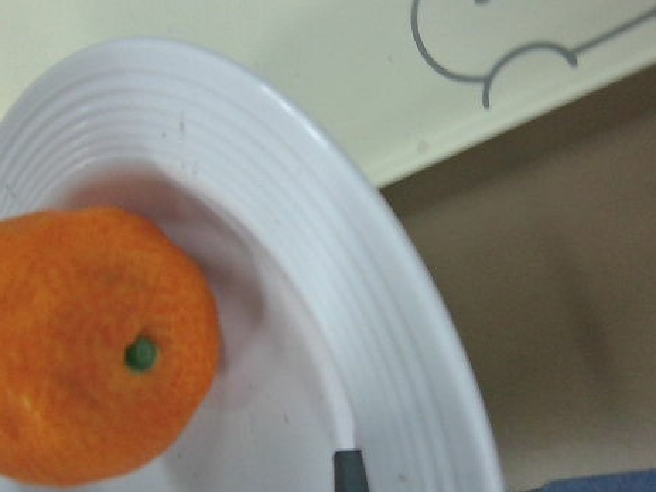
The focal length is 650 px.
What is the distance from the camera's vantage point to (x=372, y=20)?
23.7 cm

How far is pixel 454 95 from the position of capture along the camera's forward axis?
224 millimetres

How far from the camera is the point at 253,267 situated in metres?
0.17

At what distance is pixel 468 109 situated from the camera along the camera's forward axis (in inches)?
8.74

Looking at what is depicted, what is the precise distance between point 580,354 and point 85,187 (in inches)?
6.40

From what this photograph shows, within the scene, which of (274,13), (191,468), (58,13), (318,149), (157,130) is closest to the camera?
(318,149)

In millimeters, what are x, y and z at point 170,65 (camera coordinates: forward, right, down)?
(148, -36, -41)

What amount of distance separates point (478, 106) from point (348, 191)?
11.5 cm

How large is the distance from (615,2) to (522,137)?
0.157 ft

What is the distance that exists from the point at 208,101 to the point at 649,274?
0.471 feet

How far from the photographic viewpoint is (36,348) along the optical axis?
15.8 centimetres

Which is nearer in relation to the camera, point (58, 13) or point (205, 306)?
point (205, 306)

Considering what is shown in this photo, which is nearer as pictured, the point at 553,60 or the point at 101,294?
the point at 101,294

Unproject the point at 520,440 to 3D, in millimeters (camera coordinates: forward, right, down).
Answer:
(229, 68, 68)

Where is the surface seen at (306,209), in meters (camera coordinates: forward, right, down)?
(0.127, -0.004, -0.007)

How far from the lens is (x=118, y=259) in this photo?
6.67 inches

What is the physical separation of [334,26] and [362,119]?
0.04 meters

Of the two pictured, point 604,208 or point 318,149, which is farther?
point 604,208

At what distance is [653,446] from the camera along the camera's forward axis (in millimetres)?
206

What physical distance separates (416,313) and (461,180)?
12.2 centimetres

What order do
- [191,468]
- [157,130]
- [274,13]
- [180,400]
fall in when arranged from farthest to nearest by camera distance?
[274,13], [191,468], [180,400], [157,130]

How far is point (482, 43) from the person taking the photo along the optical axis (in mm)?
216

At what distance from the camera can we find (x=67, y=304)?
6.45 inches
